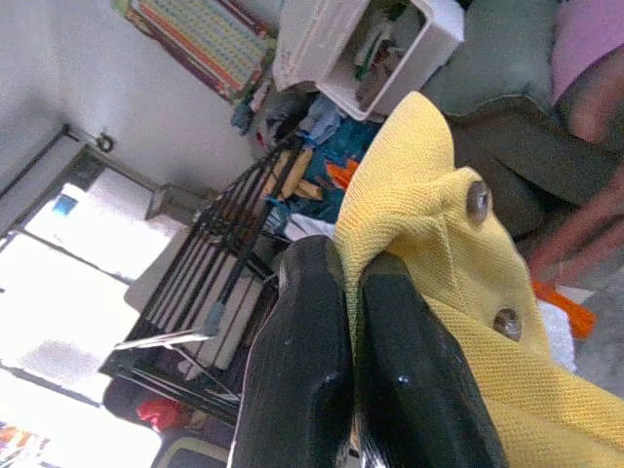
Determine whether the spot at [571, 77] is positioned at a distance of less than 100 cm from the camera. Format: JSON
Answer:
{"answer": true}
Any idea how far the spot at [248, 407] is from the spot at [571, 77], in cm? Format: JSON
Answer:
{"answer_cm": 94.7}
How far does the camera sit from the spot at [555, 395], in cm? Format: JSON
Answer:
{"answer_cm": 9.4}
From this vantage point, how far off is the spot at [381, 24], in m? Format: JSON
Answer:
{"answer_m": 1.030}
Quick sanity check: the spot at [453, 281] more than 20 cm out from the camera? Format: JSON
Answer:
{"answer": false}
